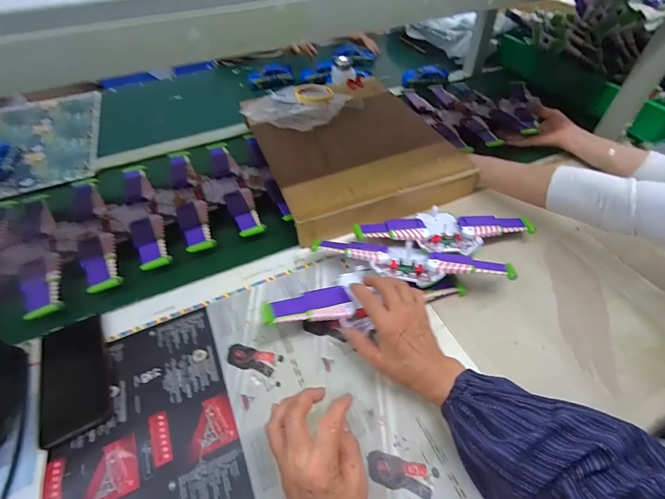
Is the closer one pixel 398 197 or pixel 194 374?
pixel 194 374

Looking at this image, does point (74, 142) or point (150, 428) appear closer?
point (150, 428)

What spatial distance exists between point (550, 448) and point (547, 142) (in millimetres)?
657

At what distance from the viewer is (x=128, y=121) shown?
87.2 centimetres

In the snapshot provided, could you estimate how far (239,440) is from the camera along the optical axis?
1.265ft

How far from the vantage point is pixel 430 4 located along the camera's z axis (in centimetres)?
117.7

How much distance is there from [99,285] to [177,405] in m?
0.228

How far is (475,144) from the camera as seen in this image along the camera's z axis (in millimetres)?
720

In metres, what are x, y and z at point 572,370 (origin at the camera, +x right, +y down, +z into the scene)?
(0.308, 0.154, 0.418)

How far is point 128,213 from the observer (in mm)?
614

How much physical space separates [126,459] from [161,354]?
12.0 cm

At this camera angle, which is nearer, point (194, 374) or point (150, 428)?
point (150, 428)

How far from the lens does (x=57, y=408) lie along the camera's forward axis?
407mm

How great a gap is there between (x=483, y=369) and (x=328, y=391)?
19.9 cm

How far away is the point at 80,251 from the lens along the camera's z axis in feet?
1.801

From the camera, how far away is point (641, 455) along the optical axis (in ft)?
0.982

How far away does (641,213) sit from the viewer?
431 millimetres

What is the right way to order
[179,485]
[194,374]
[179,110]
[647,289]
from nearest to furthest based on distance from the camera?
1. [179,485]
2. [194,374]
3. [647,289]
4. [179,110]

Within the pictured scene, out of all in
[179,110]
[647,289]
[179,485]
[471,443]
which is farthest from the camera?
[179,110]

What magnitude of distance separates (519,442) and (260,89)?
0.988m

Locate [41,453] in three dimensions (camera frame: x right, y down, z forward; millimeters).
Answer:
(-320, 225, 381)

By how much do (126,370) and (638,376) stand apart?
25.35 inches

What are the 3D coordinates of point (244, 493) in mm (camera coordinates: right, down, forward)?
(-90, 254, 352)
